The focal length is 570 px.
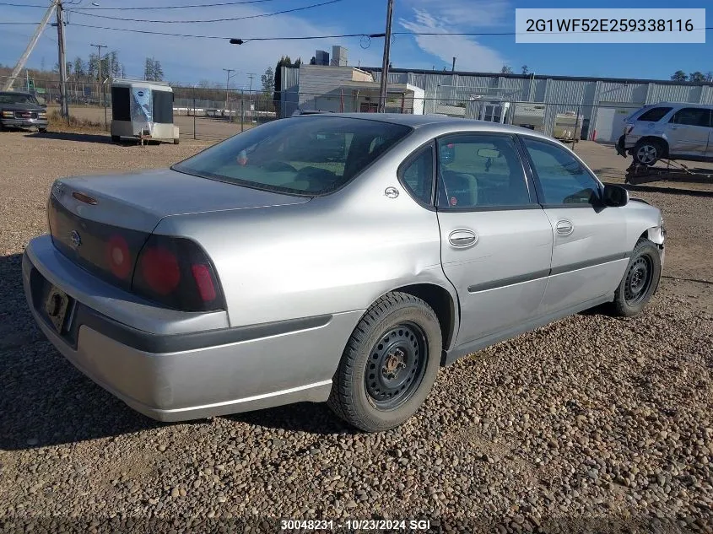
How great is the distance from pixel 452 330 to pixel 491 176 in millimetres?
982

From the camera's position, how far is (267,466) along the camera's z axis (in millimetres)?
2543

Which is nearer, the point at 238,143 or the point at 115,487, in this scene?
the point at 115,487

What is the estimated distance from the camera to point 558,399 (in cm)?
332

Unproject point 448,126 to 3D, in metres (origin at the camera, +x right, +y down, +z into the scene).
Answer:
(0.51, -0.78, 3.17)

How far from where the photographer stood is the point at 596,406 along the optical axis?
3266 millimetres

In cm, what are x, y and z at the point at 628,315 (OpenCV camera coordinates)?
(223, 40, 470)

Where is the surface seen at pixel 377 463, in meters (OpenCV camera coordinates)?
(0.10, 0.90, 2.61)

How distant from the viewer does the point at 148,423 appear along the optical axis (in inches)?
110

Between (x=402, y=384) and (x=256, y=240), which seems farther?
(x=402, y=384)

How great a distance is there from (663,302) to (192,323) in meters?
4.62

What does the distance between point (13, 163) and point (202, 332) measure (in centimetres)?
1338

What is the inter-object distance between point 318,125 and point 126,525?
7.42 ft

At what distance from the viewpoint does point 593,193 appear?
4.02 m

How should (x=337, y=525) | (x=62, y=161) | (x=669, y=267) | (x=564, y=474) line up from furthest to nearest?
(x=62, y=161) > (x=669, y=267) > (x=564, y=474) > (x=337, y=525)

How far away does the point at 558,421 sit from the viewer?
307 centimetres

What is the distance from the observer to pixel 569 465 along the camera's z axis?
8.82 ft

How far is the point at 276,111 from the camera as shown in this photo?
47.1m

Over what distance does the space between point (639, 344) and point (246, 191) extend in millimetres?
3142

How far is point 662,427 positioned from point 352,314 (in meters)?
1.89

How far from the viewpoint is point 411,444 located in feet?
9.14

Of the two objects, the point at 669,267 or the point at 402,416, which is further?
the point at 669,267

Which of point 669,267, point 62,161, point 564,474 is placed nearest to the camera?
point 564,474
